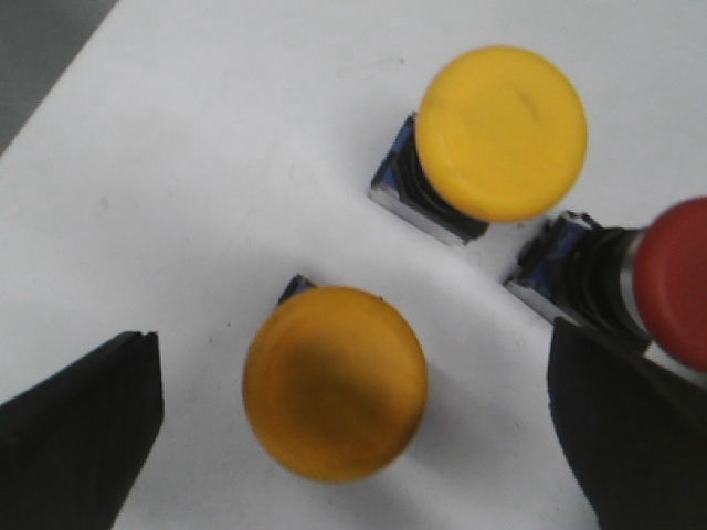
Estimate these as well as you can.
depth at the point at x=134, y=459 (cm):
8.9
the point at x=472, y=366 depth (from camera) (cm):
19.1
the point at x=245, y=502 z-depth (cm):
18.0
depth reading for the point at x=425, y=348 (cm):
18.9
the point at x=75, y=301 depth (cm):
17.9
